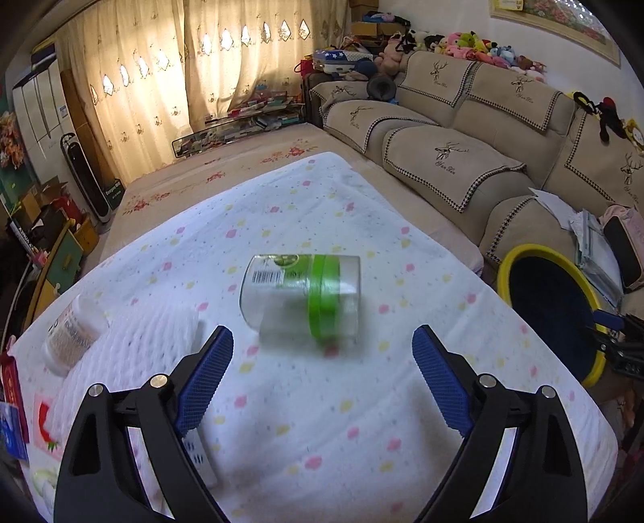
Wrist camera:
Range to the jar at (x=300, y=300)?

~13.8 cm.

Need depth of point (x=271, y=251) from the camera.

~21.5 cm.

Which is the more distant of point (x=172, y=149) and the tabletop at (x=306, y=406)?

Point (x=172, y=149).

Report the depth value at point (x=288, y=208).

~24.4 cm.

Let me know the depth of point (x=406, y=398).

~13.3 cm.

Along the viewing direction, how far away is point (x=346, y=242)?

~22.3 cm.

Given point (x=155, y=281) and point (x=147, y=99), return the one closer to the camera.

Point (x=155, y=281).

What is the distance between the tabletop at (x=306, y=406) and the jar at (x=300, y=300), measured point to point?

~6.7 cm.

